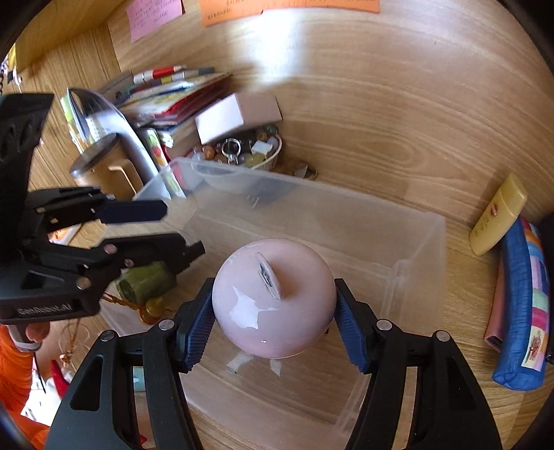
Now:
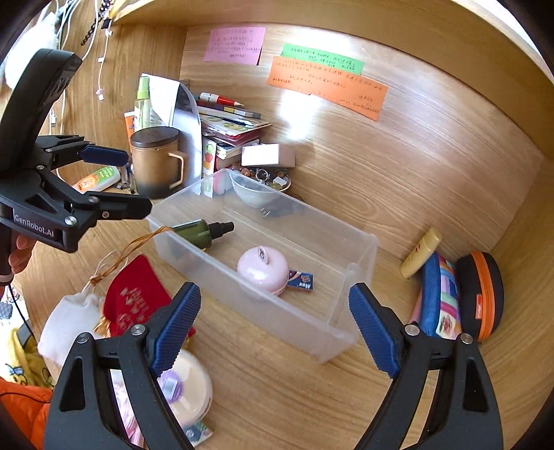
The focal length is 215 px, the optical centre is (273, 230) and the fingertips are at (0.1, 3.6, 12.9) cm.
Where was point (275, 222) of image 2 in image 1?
[270, 212]
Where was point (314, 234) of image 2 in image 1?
[329, 223]
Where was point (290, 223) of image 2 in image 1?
[290, 211]
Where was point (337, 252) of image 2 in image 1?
[373, 244]
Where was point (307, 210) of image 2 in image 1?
[306, 190]
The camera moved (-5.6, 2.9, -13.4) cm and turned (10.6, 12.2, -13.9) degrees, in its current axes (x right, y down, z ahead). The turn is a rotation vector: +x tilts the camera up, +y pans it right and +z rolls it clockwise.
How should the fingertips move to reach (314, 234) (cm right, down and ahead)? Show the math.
Same point in image 1: (329, 223)
Lens distortion: small
Without the rotation = (329, 223) rotated by (-10.6, -12.2, 13.9) degrees = (278, 270)
Shift in x = 278 − 314 = -36 px
Pixels from centre = 278 − 273 = 5 px
Depth = (focal length × move right − pixels from centre × move ahead) / shift = (215 × (-5.6) − 5 × (-13.4)) / (-36) = (-1204 − (-67)) / (-36) = -1137 / (-36) = 31.6 cm
Right of the camera = (x − centre x) × depth / focal length = (314 − 273) × 31.6 / 215 = 6.0 cm
Down from the camera = (y − centre y) × depth / focal length = (234 − 230) × 31.6 / 215 = 0.6 cm
Offset = (right, down, depth) − fingertips = (6.0, 0.6, 31.6) − (0.1, 3.6, 12.9) = (5.9, -3.0, 18.7) cm
Between the fingers? no
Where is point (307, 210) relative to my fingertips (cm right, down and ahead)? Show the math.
Same point in image 1: (306, 190)
Lens distortion: small
Without the rotation = (306, 190) rotated by (-10.6, -12.2, 13.9) degrees = (264, 234)
Shift in x = 264 − 307 = -43 px
Pixels from centre = 264 − 273 = -9 px
Depth = (focal length × move right − pixels from centre × move ahead) / shift = (215 × (-5.6) − (-9) × (-13.4)) / (-43) = (-1204 − 120.6) / (-43) = -1324.6 / (-43) = 30.8 cm
Right of the camera = (x − centre x) × depth / focal length = (307 − 273) × 30.8 / 215 = 4.9 cm
Down from the camera = (y − centre y) × depth / focal length = (210 − 230) × 30.8 / 215 = -2.9 cm
Offset = (right, down, depth) − fingertips = (4.9, -2.9, 30.8) − (0.1, 3.6, 12.9) = (4.8, -6.5, 17.9) cm
Between the fingers? no
